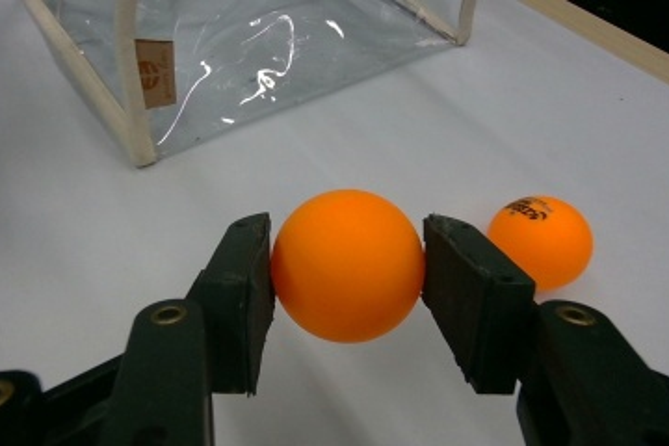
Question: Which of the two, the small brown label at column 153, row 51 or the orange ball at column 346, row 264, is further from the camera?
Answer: The small brown label

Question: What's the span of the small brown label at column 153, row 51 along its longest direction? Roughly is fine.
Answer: 3 centimeters

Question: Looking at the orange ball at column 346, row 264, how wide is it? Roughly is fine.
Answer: 3 centimeters

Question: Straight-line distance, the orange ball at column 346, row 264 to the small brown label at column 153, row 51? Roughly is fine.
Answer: 16 centimeters

